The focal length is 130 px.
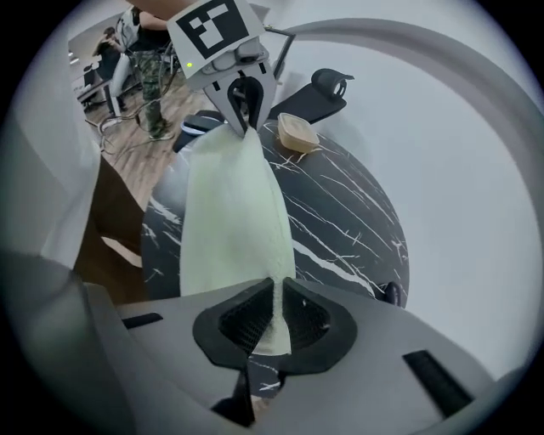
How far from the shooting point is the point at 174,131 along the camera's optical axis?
43.77 inches

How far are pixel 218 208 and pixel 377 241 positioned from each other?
1.347 ft

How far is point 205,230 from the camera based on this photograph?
0.527 feet

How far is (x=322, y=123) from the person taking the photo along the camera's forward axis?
87.9 centimetres

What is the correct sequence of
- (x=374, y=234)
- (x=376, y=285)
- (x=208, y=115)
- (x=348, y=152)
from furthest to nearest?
(x=208, y=115) > (x=348, y=152) > (x=374, y=234) > (x=376, y=285)

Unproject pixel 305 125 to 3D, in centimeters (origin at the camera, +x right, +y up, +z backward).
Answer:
(9.8, 31.1, -38.3)

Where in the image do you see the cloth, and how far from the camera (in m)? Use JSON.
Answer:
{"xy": [229, 222], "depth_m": 0.157}

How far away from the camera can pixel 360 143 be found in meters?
0.643

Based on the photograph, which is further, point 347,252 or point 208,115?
point 208,115

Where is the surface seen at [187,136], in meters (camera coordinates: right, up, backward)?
(-0.485, 0.430, -0.547)

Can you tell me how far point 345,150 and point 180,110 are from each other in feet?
6.938

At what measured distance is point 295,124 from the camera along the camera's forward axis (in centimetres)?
36.0

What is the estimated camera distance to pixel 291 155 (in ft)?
1.130

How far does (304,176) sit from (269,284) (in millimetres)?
284

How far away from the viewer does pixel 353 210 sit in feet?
1.083

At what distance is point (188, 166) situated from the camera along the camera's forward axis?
21.9 centimetres

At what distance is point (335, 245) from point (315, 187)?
0.151 m

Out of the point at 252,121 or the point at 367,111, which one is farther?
the point at 367,111
